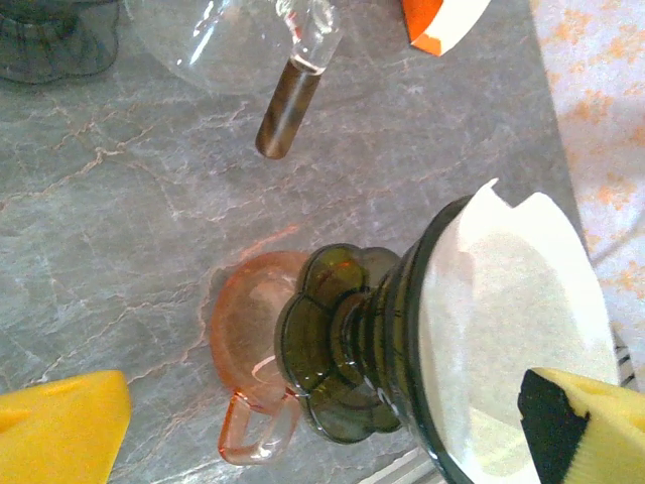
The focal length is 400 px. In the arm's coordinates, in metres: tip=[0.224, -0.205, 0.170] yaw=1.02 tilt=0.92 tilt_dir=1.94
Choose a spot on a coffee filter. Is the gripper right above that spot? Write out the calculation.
Coffee filter: at (514, 313)
Going straight down, the gripper lands at: (145, 362)
Error right in the image ≈ 0.066 m
Error up in the image ≈ 0.019 m
Image right, in the arm's axes = (cos(yaw), sin(yaw)) = (cos(1.02), sin(1.02)) = (0.523, 0.852)
Image up, in the arm's axes = (-sin(yaw), cos(yaw)) = (-0.852, 0.523)
Move = error right * image right + error up * image up = 0.066 * (0.523, 0.852) + 0.019 * (-0.852, 0.523) = (0.018, 0.066) m
Target = tip + move = (0.224, -0.205) + (0.018, 0.066) = (0.242, -0.139) m
Length of the move = sqrt(0.018^2 + 0.066^2) = 0.068 m
Lined up (within 0.02 m)? 0.068 >= 0.02, so no
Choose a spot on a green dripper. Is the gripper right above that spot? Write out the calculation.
Green dripper: at (343, 343)
Going straight down, the gripper lands at: (145, 362)
Error right in the image ≈ 0.062 m
Error up in the image ≈ 0.010 m
Image right, in the arm's axes = (cos(yaw), sin(yaw)) = (cos(1.02), sin(1.02)) = (0.523, 0.852)
Image up, in the arm's axes = (-sin(yaw), cos(yaw)) = (-0.852, 0.523)
Move = error right * image right + error up * image up = 0.062 * (0.523, 0.852) + 0.010 * (-0.852, 0.523) = (0.024, 0.058) m
Target = tip + move = (0.224, -0.205) + (0.024, 0.058) = (0.248, -0.147) m
Length of the move = sqrt(0.024^2 + 0.058^2) = 0.063 m
Lined up (within 0.02 m)? 0.063 >= 0.02, so no
